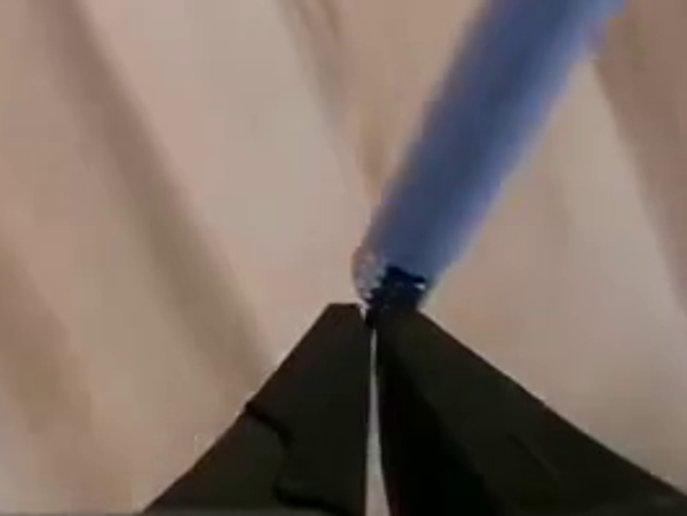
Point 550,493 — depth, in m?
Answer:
0.063 meters.
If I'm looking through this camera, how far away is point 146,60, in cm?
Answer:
The depth is 17.0 centimeters.
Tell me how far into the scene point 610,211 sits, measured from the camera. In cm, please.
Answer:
The depth is 17.1 centimeters.
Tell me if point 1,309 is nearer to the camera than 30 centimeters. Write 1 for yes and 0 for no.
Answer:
1
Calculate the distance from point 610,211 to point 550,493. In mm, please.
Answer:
About 118 millimeters, straight-line.
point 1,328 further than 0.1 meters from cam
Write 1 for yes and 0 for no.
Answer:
1
